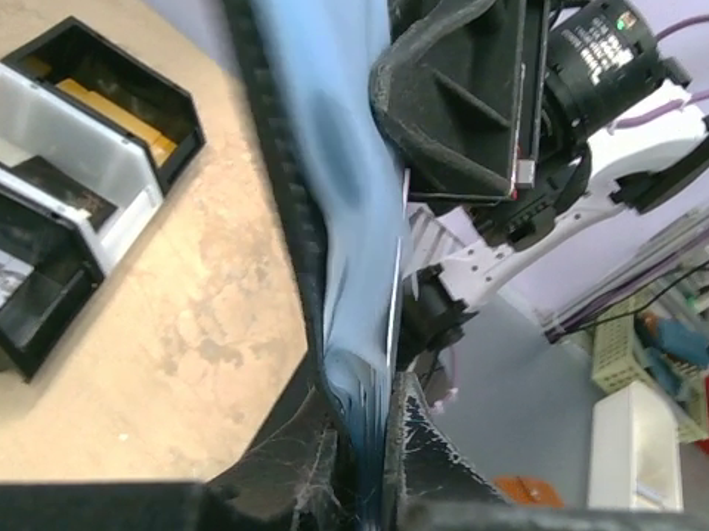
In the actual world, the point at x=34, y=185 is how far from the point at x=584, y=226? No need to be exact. 54 cm
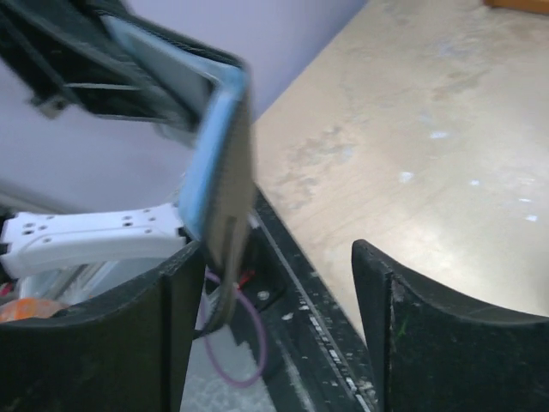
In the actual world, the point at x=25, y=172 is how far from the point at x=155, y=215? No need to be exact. 35 cm
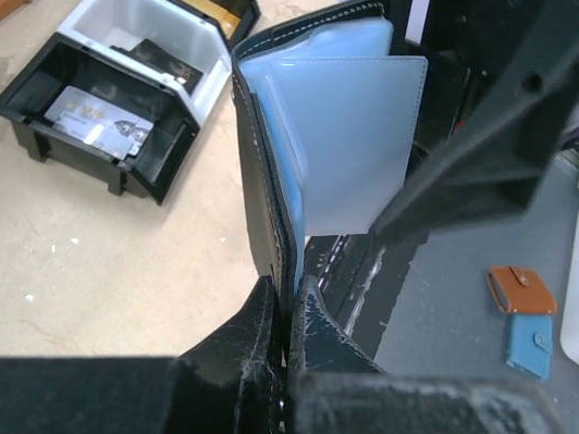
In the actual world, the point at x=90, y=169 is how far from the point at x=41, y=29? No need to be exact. 22 cm
